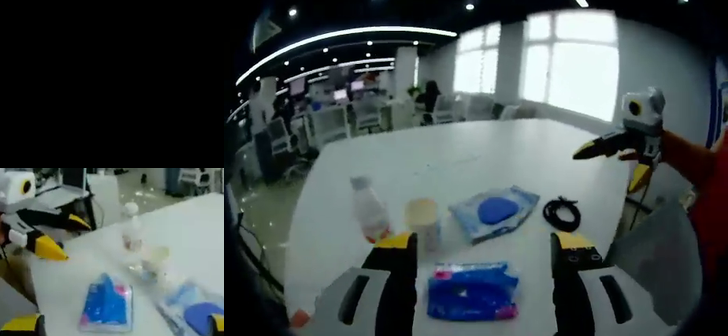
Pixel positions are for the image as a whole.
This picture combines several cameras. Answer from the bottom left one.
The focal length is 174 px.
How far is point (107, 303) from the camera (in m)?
0.330
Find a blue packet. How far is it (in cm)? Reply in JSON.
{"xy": [105, 302], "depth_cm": 33.4}
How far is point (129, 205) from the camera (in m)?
0.401
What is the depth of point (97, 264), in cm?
51.1
